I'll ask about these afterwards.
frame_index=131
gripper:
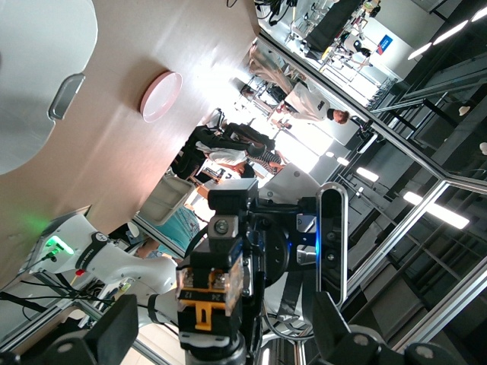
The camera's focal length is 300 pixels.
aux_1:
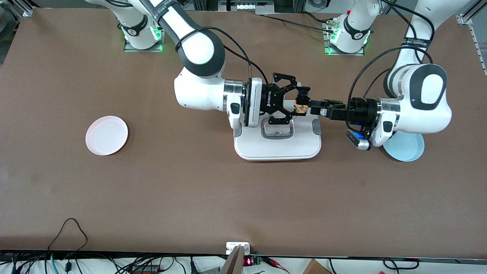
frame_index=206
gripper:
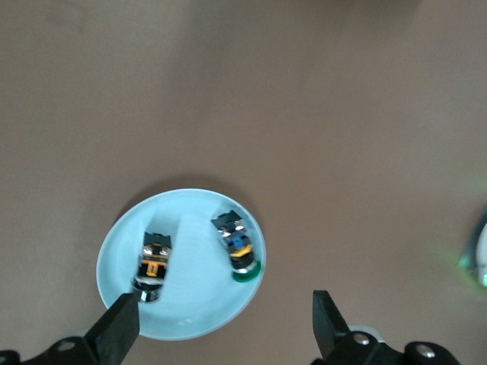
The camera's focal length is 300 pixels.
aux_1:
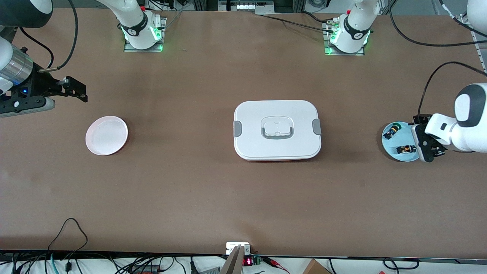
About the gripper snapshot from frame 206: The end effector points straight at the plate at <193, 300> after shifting fifty-five millimetres to the left and ninety-seven millimetres down.
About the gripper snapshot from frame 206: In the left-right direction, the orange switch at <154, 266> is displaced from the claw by eighty-four millimetres to the left.
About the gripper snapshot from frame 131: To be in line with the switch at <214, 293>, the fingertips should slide eleven millimetres to the left.
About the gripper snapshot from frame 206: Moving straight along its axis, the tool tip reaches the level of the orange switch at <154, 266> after one hundred thirty-six millimetres.
